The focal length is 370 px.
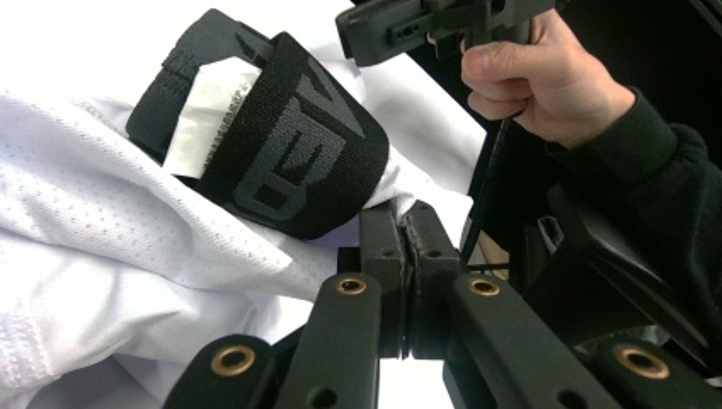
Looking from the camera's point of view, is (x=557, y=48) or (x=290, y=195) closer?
(x=290, y=195)

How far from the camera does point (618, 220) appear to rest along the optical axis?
0.307m

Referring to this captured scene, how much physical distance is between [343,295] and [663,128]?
30.5cm

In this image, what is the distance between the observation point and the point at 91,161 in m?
0.073

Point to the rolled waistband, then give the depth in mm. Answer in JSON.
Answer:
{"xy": [281, 154], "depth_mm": 102}

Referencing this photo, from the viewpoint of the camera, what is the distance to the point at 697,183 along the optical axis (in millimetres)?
265

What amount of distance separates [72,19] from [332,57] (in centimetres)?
16.9

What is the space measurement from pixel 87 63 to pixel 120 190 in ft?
0.339

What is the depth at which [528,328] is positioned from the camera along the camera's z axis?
0.060m

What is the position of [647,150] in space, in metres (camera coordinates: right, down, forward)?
(0.210, -0.040, 0.268)

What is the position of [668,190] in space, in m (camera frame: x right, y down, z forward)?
(0.231, -0.011, 0.276)

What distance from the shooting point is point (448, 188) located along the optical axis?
0.918 ft

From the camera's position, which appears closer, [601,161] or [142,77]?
[142,77]

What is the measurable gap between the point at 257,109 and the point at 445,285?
0.180 feet

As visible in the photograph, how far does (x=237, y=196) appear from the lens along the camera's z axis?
9.8 cm

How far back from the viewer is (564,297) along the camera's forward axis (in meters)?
0.345

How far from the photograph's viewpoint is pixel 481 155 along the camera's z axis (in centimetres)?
36.1

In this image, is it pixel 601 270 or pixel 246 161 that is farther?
pixel 601 270
